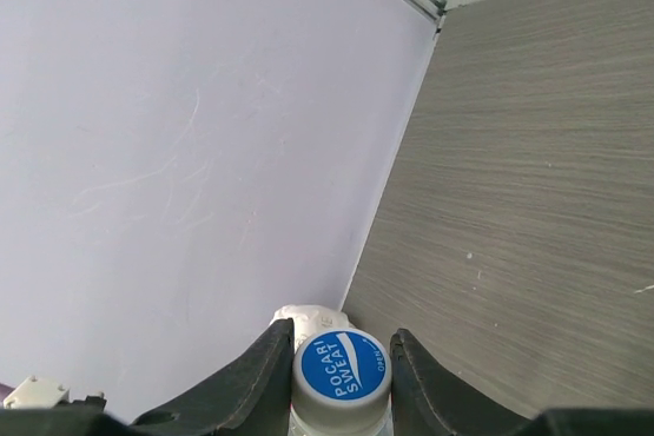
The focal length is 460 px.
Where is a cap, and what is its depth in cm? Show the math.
Pixel: (342, 367)
Opposite edges: (294, 386), (389, 386)
Size in pixels = 389 - 294 = 95 px
Real size: about 2.6 cm
Distance from the camera = focal length * real size / size in pixels = 460 * 2.6 / 95 = 12.6 cm
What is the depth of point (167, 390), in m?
0.728
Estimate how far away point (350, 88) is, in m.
0.737
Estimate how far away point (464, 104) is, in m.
0.634
